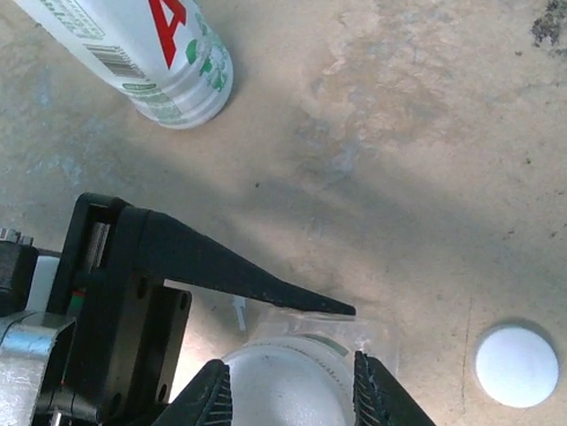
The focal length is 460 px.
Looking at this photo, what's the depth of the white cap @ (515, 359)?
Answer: 8.9 in
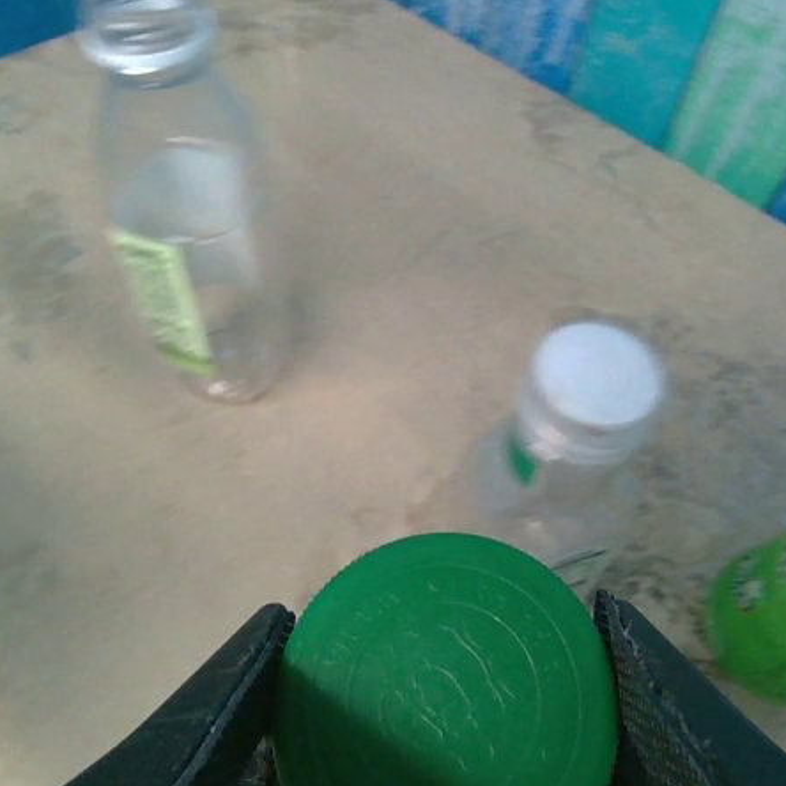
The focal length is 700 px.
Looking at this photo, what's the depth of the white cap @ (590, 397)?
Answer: 7.6 in
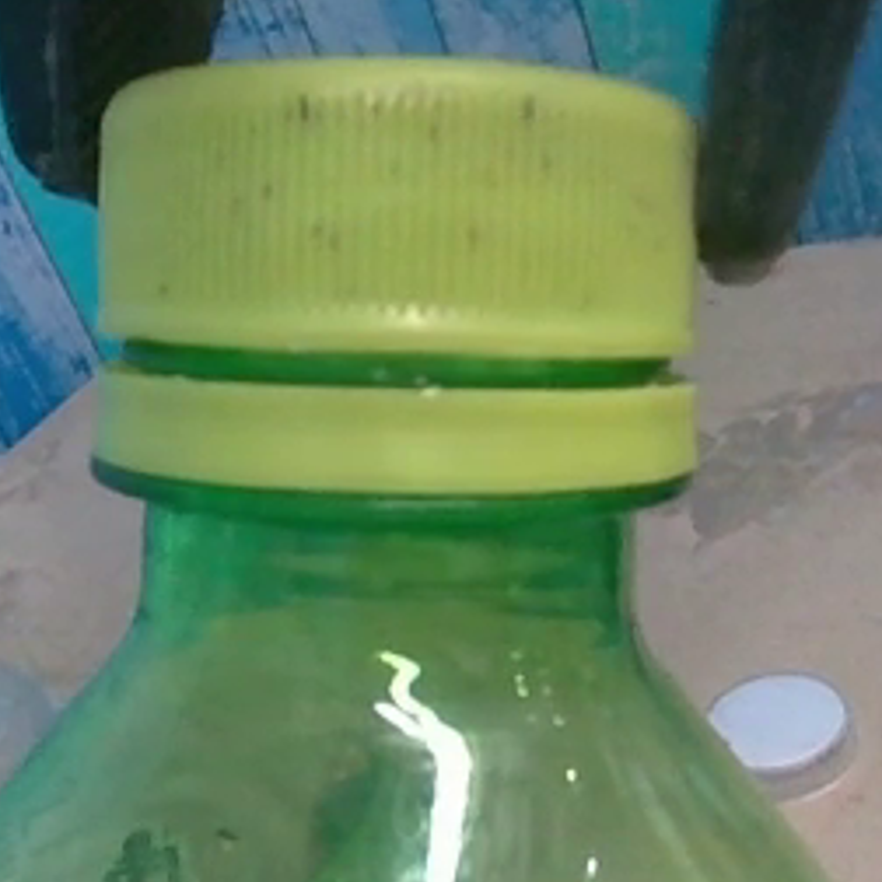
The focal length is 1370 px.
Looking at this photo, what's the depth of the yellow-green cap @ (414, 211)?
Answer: 2.4 in
